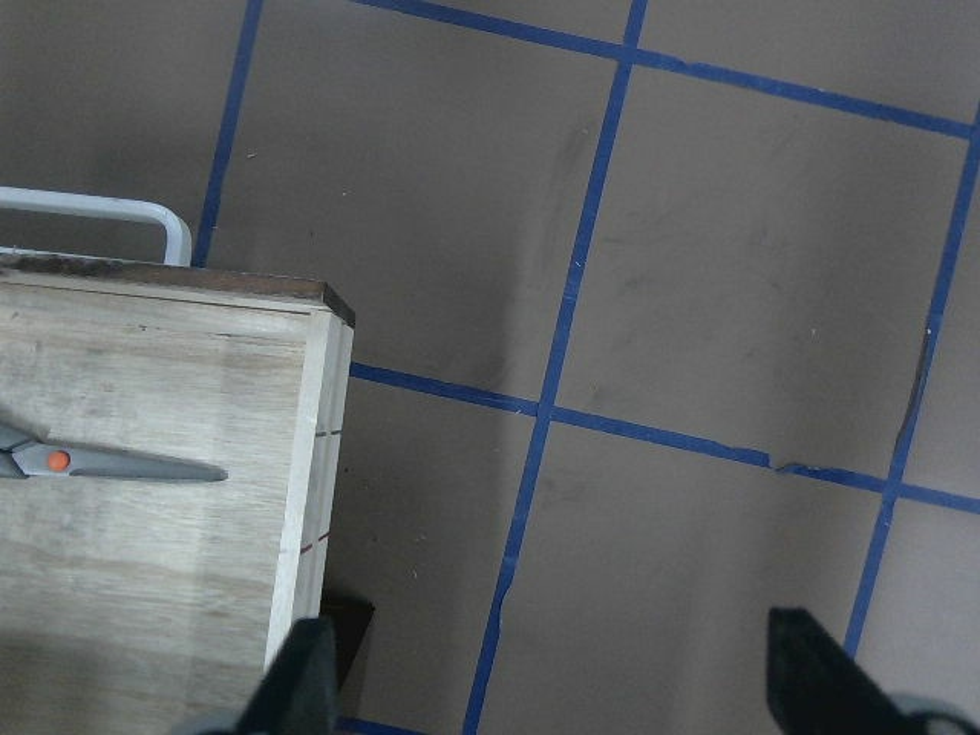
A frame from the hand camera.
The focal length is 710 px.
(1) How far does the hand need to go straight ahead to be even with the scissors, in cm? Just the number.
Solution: 19.1
